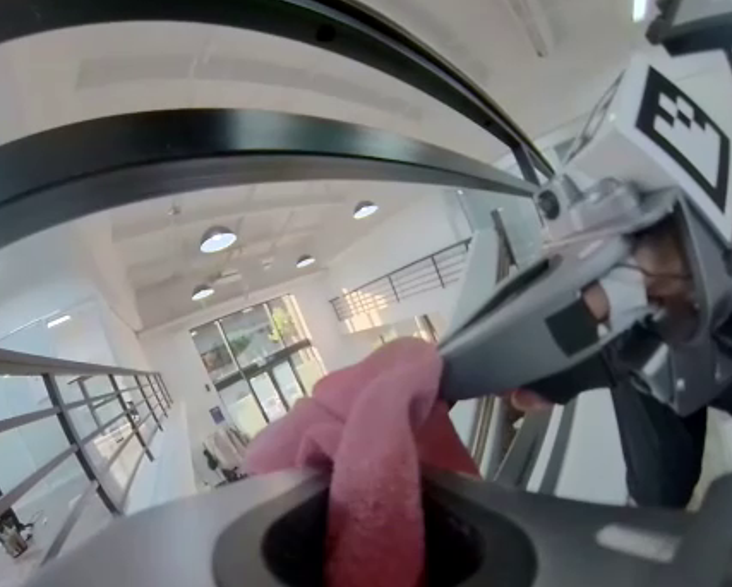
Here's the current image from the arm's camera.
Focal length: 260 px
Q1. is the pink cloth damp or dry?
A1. Can't tell from the photo whether it's damp or dry.

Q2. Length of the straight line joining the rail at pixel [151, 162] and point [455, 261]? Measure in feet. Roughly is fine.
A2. 19 ft.

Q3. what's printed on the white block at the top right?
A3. a black-and-white square marker pattern

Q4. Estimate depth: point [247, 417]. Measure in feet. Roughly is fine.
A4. 20 ft.

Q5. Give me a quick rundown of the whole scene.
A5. A gripper is holding a pink cloth in a bright, high-ceilinged indoor space. Dark railings run along the left and at the upper right, with dome-shaped lights hanging from the ceiling. Tall glass doors and windows are at the far end.

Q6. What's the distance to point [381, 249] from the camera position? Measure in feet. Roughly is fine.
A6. 22 ft.

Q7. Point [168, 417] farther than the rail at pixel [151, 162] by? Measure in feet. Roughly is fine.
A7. 10 ft.

